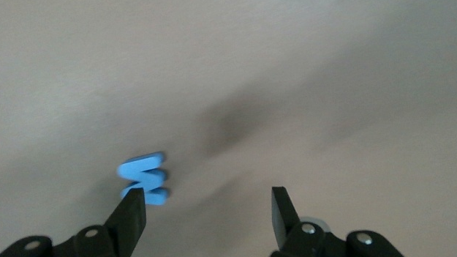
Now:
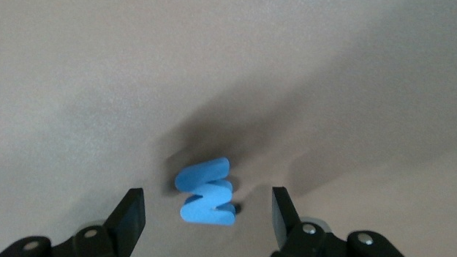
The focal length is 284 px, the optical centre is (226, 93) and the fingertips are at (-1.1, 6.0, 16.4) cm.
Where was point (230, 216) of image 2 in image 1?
[161, 197]
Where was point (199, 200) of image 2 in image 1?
[137, 185]
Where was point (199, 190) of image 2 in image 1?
[137, 177]
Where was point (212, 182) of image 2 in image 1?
[147, 171]
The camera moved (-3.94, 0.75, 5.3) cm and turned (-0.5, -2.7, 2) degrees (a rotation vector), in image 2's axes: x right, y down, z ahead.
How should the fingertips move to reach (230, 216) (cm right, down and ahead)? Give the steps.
Match in image 1: (161, 197)
Lens distortion: small
With the camera's turn undone = (161, 197) rotated by (0.5, 2.7, -2) degrees = (179, 195)
Parallax in x = 179 − 230 = -51 px
Pixels from centre = 179 − 226 = -47 px
Depth = (focal length × move right − pixels from centre × move ahead) / parallax = (284 × (-3.94) − (-47) × 5.3) / (-51) = (-1118.96 − (-249.1)) / (-51) = -869.86 / (-51) = 17.1 cm
Right of the camera = (x − centre x) × depth / focal length = (230 − 226) × 17.1 / 284 = 0.2 cm
Down from the camera = (y − centre y) × depth / focal length = (216 − 93) × 17.1 / 284 = 7.4 cm
From the fingertips = (right, down, depth) − fingertips = (0.2, 7.4, 17.1) − (-1.1, 6.0, 16.4) = (1.3, 1.4, 0.7) cm
If I closed now, would that point be between the fingertips? maybe
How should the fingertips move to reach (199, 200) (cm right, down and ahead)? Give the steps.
Match in image 1: (137, 185)
Lens distortion: small
With the camera's turn undone = (137, 185) rotated by (0.5, 2.7, -2) degrees = (155, 184)
Parallax in x = 155 − 199 = -44 px
Pixels from centre = 155 − 226 = -71 px
Depth = (focal length × move right − pixels from centre × move ahead) / parallax = (284 × (-3.94) − (-71) × 5.3) / (-44) = (-1118.96 − (-376.3)) / (-44) = -742.66 / (-44) = 16.9 cm
Right of the camera = (x − centre x) × depth / focal length = (199 − 226) × 16.9 / 284 = -1.6 cm
Down from the camera = (y − centre y) × depth / focal length = (200 − 93) × 16.9 / 284 = 6.4 cm
From the fingertips = (right, down, depth) − fingertips = (-1.6, 6.4, 16.9) − (-1.1, 6.0, 16.4) = (-0.5, 0.4, 0.5) cm
If I closed now, would that point be between the fingertips? yes
